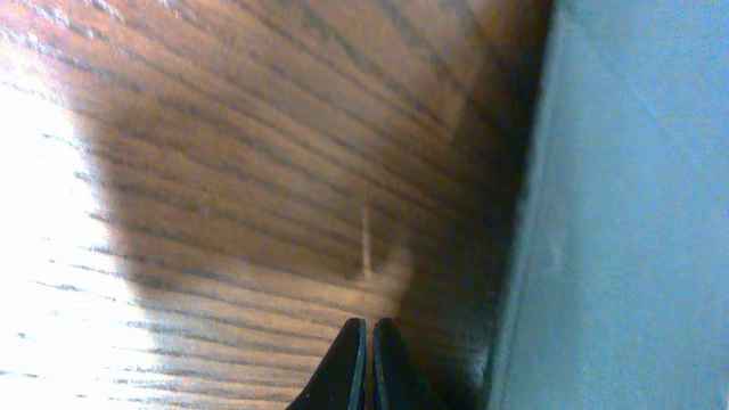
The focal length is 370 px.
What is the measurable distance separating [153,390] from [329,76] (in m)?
0.091

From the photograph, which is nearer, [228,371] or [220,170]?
[220,170]

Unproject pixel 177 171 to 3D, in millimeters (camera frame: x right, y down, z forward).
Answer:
(-41, -7, 79)

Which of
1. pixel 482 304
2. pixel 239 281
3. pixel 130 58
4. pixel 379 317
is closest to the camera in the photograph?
pixel 130 58

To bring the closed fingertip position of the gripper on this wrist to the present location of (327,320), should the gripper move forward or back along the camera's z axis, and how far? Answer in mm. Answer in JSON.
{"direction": "forward", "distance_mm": 18}

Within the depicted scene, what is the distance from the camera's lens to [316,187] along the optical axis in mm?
96

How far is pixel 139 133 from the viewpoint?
2.87 inches

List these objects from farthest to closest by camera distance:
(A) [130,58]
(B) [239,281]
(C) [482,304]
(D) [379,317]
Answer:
(C) [482,304], (D) [379,317], (B) [239,281], (A) [130,58]

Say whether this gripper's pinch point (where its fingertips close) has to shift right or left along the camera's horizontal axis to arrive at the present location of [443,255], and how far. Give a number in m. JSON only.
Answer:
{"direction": "right", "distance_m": 0.027}

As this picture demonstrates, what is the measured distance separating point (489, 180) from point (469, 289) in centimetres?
4.4

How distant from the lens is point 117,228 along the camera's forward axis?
0.253ft

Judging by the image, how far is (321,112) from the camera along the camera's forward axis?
0.292ft

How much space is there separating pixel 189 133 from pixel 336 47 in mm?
38

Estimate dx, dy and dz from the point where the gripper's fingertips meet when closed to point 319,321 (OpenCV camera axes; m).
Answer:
(-0.013, 0.002, 0.017)

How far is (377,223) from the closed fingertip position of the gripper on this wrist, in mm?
32

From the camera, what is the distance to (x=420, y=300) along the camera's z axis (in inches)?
5.14

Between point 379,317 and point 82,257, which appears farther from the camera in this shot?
point 379,317

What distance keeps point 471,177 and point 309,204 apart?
2.18 inches

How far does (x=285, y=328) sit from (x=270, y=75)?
0.069 m

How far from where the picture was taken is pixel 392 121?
3.91 inches

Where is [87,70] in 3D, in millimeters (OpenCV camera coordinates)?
(-50, -24, 66)

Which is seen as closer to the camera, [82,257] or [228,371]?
[82,257]

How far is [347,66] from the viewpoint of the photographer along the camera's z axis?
88 millimetres

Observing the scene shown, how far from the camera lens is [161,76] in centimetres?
7.1

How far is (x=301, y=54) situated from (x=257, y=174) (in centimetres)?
2.9

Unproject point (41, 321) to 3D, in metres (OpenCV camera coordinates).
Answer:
(-0.068, 0.024, 0.076)

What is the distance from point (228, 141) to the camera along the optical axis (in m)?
0.081
